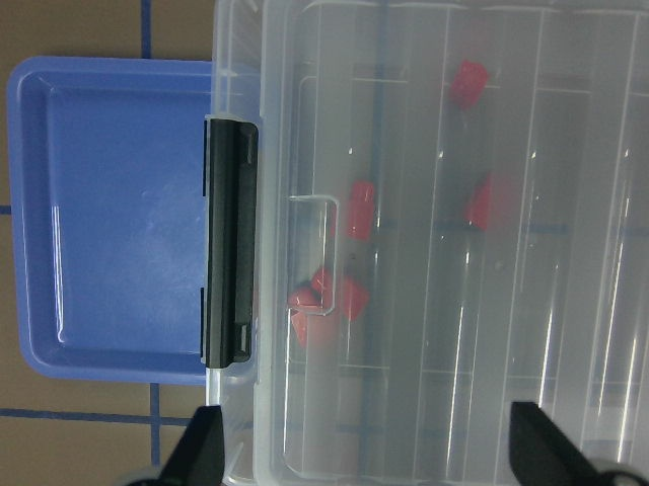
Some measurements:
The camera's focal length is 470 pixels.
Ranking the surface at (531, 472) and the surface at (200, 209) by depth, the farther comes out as the surface at (200, 209).
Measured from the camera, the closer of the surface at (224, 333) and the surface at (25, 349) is the surface at (224, 333).
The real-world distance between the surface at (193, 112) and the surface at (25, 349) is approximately 0.308 meters.
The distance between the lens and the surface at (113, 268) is 0.508 meters.
